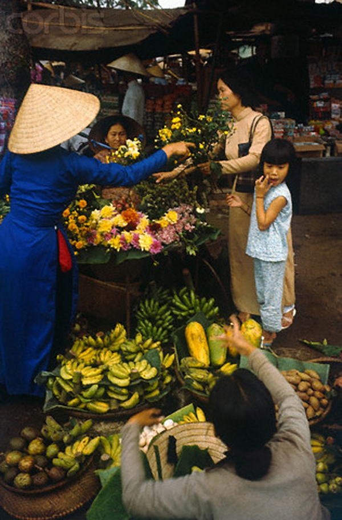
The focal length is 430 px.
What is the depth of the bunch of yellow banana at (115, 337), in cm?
352.7
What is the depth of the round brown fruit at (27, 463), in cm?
240.6
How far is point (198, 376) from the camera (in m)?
2.963
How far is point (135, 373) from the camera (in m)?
2.910
